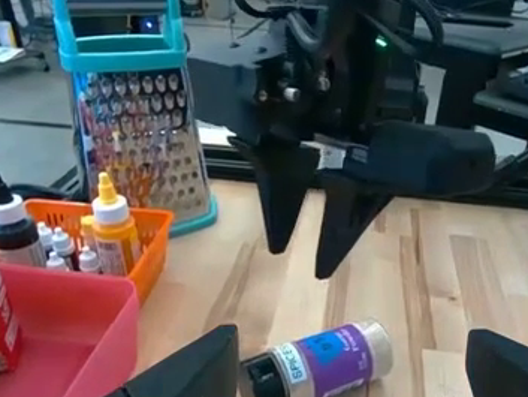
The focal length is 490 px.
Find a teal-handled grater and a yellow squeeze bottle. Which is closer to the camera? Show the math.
Teal-handled grater: pixel (118, 24), depth ≈ 47.1 cm
Yellow squeeze bottle: pixel (115, 228), depth ≈ 40.3 cm
Depths: 40.3 < 47.1
Answer: yellow squeeze bottle
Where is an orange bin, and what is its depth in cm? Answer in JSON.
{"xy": [59, 213], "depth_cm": 48.3}
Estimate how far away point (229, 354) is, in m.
0.097
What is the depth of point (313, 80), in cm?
23.5
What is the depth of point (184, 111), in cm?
50.0
